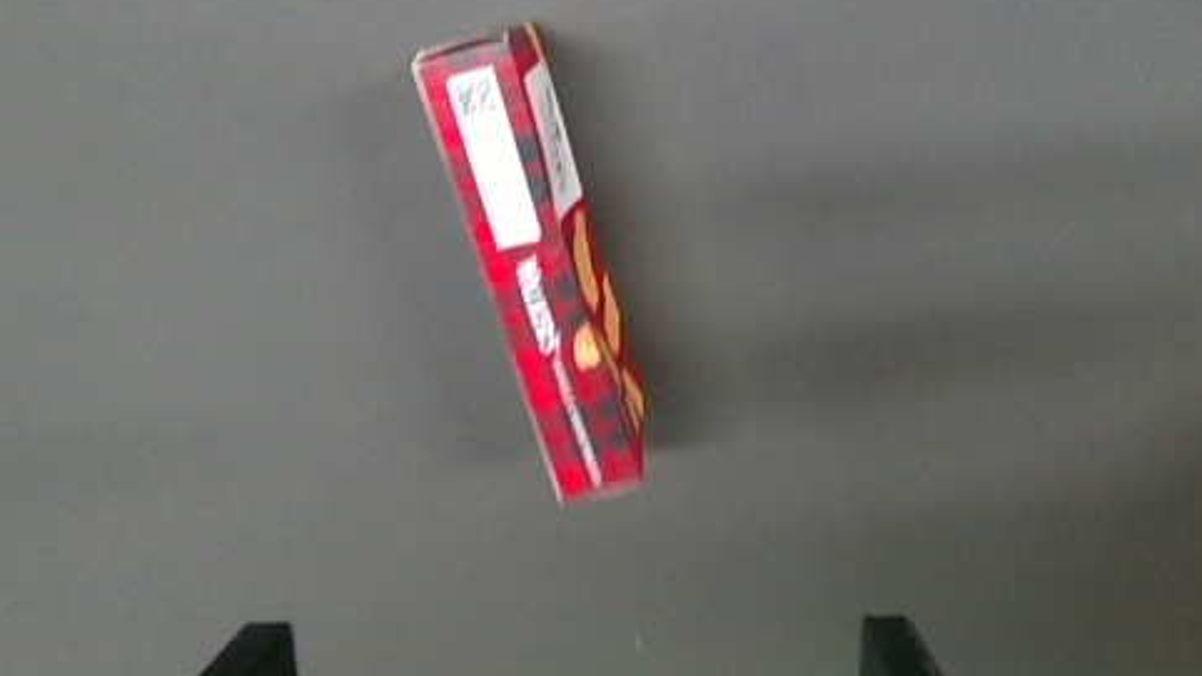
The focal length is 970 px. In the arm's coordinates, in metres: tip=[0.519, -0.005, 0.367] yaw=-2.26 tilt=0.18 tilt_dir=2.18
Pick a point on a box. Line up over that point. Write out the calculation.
Box: pixel (490, 91)
Spot straight below the gripper: (648, 182)
Offset right in the image ≈ -0.061 m
Offset up in the image ≈ 0.058 m
Image right, in the arm's axes = (cos(yaw), sin(yaw)) = (cos(-2.26), sin(-2.26)) = (-0.636, -0.772)
Image up, in the arm's axes = (-sin(yaw), cos(yaw)) = (0.772, -0.636)
Move = offset right * image right + offset up * image up = -0.061 * (-0.636, -0.772) + 0.058 * (0.772, -0.636) = (0.084, 0.010) m
Goal = tip + move = (0.519, -0.005) + (0.084, 0.010) = (0.603, 0.005) m
Length of the move = sqrt(0.084^2 + 0.010^2) = 0.085 m
Lined up before moving (within 0.02 m)? 0.085 >= 0.02, so no
